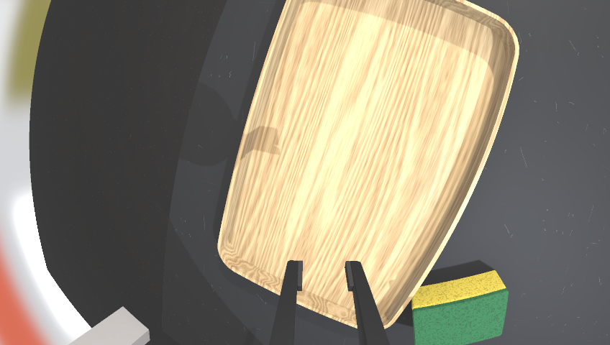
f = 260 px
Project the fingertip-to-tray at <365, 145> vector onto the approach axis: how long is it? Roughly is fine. 105 millimetres
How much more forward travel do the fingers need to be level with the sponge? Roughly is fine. 19 millimetres
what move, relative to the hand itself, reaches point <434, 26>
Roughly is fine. right by 94 millimetres, up by 129 millimetres, forward by 111 millimetres
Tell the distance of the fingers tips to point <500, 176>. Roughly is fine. 172 millimetres
